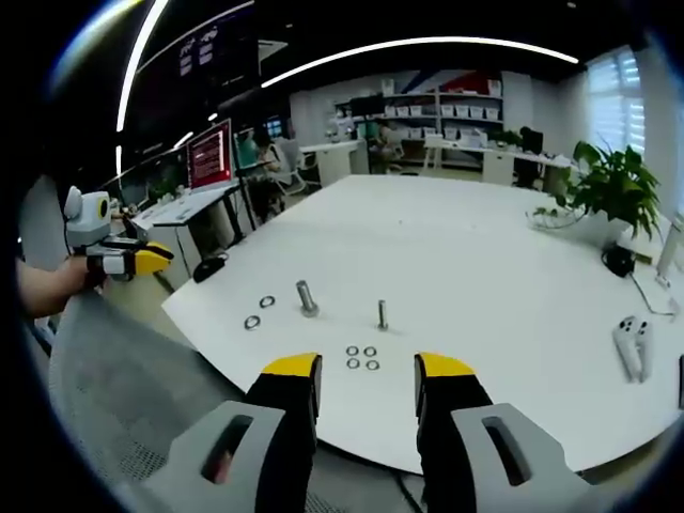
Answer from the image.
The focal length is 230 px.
please estimate depth for the point at (286, 332) Approx. 36.0 centimetres
camera to the point at (525, 142) distance pls Approx. 247.9 centimetres
If you measured from the camera, would the point at (407, 291) or the point at (311, 153) be closer? The point at (407, 291)
What's the length of the vector from the point at (525, 142) to the point at (408, 319)? Approx. 377.4 centimetres
How far does the camera sit from the point at (359, 164)? Approx. 395.0 centimetres
Estimate depth: the point at (196, 300). Approx. 45.1 centimetres
At what distance from the camera does the point at (408, 319) appear? Approx. 36.1 centimetres
